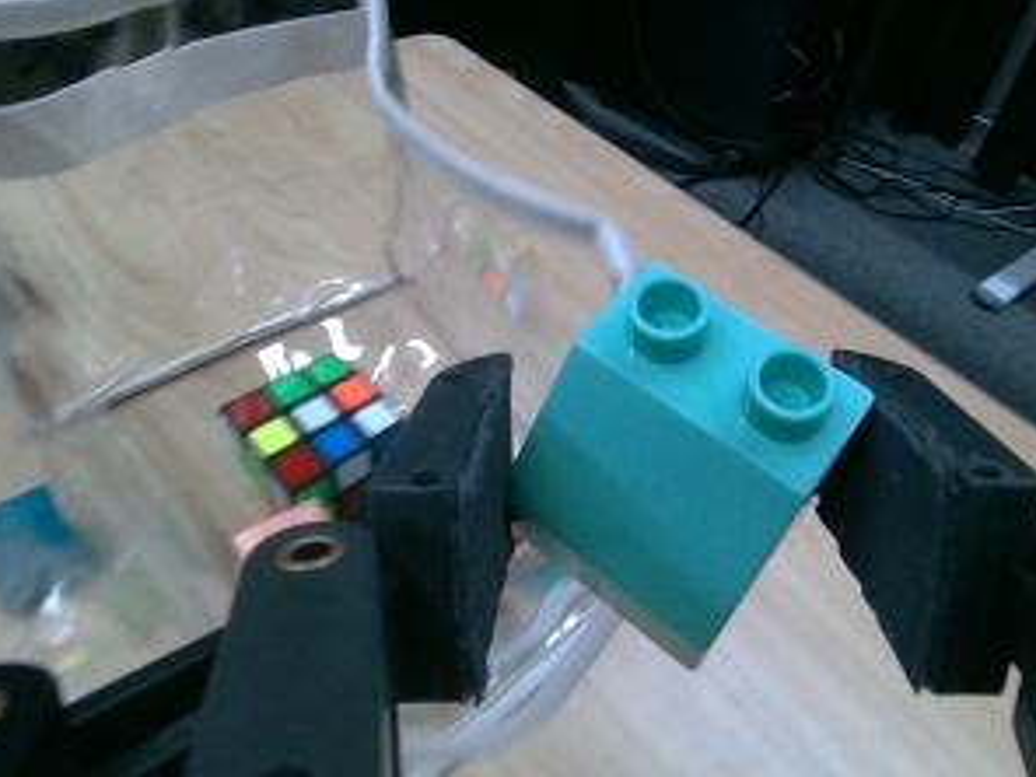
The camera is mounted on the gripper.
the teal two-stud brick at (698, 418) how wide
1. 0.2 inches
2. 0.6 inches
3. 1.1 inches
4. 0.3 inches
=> 3. 1.1 inches
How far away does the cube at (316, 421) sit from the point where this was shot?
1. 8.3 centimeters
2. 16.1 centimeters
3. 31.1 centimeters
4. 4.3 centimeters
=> 3. 31.1 centimeters
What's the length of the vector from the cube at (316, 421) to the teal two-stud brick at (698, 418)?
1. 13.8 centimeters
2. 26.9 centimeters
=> 2. 26.9 centimeters
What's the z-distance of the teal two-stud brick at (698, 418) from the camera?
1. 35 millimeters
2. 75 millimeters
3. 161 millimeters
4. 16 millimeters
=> 2. 75 millimeters
